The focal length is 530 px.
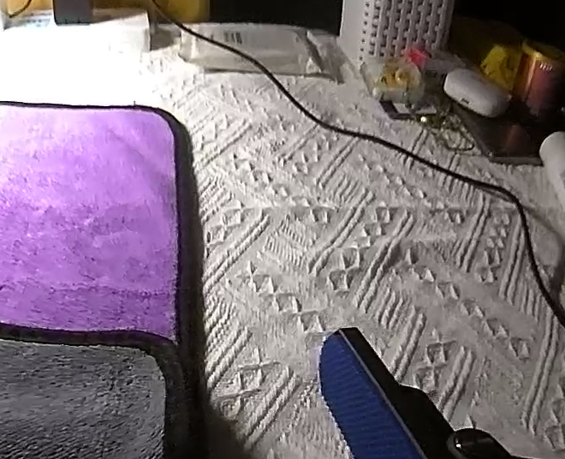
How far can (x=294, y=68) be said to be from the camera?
0.479m

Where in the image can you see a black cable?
(449, 173)

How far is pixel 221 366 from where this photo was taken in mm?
229

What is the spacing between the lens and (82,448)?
162 millimetres

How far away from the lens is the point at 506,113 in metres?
0.453

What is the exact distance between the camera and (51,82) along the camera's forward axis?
0.415m

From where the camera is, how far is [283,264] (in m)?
0.286

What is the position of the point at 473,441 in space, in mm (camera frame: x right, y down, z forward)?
(35, 36, 82)

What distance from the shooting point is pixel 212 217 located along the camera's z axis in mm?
310

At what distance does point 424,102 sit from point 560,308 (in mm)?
231

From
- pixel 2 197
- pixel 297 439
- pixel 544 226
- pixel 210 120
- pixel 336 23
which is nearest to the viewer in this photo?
pixel 297 439

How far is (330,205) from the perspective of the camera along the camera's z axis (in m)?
0.334

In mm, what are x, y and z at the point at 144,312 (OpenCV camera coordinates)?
(-63, 39, 239)

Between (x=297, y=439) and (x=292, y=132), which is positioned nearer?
(x=297, y=439)

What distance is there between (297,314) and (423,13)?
13.94 inches

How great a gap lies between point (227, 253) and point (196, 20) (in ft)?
1.240

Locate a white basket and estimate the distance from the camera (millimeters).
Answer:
[400,9], 472 millimeters

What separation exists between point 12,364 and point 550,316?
0.284 m

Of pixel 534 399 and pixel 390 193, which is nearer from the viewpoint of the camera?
pixel 534 399
